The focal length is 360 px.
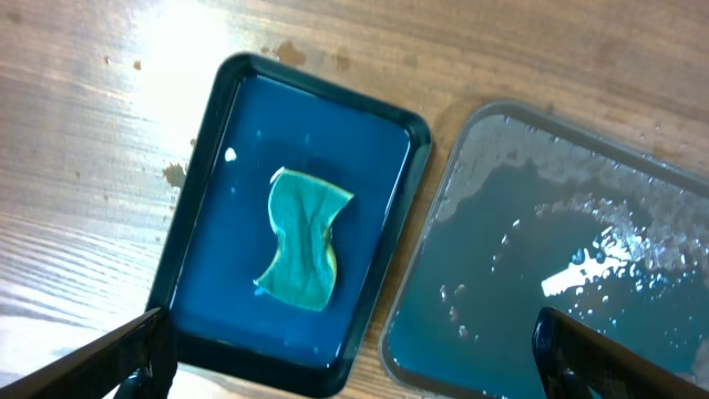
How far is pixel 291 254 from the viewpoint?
1.033 feet

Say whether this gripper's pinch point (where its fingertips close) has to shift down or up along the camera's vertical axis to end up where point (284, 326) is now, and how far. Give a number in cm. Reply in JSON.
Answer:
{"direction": "down", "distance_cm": 9.0}

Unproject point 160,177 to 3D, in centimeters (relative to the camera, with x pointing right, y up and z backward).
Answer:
(-18.0, 2.1, -32.9)

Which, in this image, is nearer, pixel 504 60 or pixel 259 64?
pixel 259 64

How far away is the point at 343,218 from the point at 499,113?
7.14 inches

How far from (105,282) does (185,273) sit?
7.5cm

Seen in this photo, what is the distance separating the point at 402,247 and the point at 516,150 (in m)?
0.148

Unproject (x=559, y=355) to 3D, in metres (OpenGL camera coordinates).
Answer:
(0.048, -0.036, -0.083)

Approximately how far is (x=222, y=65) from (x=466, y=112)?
0.736ft

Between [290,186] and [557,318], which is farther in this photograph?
[290,186]

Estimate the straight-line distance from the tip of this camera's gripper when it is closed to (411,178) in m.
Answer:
0.251

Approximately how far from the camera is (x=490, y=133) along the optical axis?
1.145ft

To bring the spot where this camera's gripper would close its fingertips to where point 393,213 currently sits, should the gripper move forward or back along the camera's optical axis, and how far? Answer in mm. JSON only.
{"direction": "forward", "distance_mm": 250}

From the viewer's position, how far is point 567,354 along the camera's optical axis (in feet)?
0.263

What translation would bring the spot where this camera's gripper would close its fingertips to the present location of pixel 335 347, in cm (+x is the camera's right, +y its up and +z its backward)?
(-1.9, -11.3, -26.3)

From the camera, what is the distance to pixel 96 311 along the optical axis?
0.337 m

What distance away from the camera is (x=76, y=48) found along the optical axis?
313mm

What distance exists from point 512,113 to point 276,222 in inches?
9.64

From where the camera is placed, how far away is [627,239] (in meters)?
0.372

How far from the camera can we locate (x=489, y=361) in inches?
14.76

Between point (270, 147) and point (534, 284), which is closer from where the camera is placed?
point (270, 147)

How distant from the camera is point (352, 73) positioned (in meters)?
0.336

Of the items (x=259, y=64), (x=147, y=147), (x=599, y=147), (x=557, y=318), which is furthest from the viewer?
(x=599, y=147)

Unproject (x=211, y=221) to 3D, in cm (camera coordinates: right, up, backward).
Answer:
(-13.5, -1.9, -33.5)

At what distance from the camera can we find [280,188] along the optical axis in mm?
307

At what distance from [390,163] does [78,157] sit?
0.285 metres

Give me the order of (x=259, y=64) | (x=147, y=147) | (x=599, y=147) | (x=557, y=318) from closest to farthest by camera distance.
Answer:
(x=557, y=318) < (x=259, y=64) < (x=147, y=147) < (x=599, y=147)
